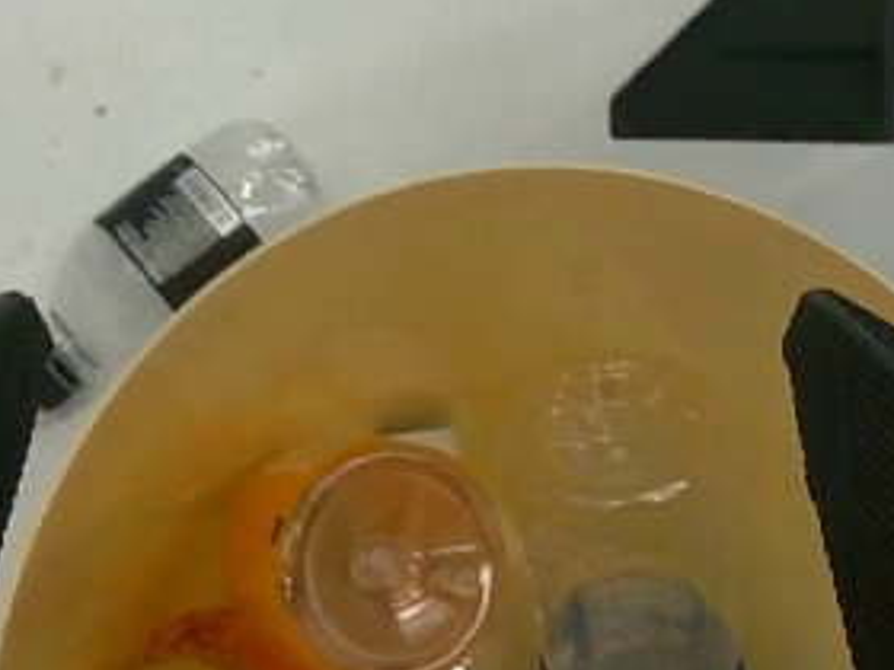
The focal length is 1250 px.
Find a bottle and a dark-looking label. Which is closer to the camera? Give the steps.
Bottle: at (611, 464), depth: about 35.2 cm
Dark-looking label: at (177, 224), depth: about 46.0 cm
Compare the depths: 35.2 < 46.0
Closer to the camera: bottle
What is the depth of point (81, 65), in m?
0.552
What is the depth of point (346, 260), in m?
0.286
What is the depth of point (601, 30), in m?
0.612
